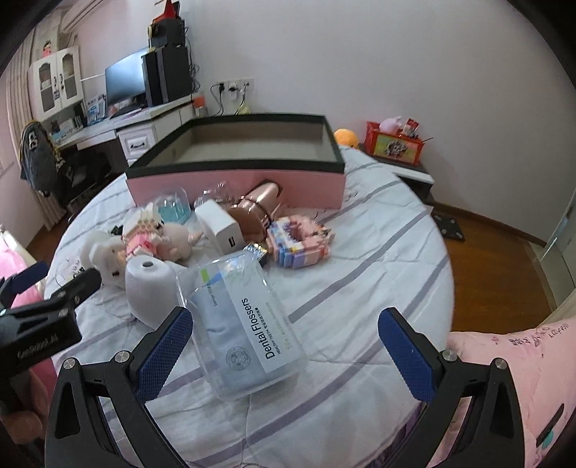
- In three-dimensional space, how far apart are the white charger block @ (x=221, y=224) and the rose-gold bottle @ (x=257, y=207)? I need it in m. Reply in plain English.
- The white charger block @ (x=221, y=224) and the rose-gold bottle @ (x=257, y=207) are 0.037 m apart.
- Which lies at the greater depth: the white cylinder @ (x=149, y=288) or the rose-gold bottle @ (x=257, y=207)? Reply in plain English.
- Between the white cylinder @ (x=149, y=288) and the rose-gold bottle @ (x=257, y=207), the object deeper in the scene is the rose-gold bottle.
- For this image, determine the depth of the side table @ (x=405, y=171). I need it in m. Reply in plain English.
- The camera is separated from the side table @ (x=405, y=171) by 1.013 m.
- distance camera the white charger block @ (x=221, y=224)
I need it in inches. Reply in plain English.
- The range from the camera to the white charger block @ (x=221, y=224) is 7.1 in.
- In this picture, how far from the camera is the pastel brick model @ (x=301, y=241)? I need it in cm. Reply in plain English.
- The camera is separated from the pastel brick model @ (x=301, y=241) by 19.5 cm.
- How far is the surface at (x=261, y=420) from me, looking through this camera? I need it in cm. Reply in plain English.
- Along the camera's viewing axis, the surface at (x=261, y=420) is 10.6 cm out.
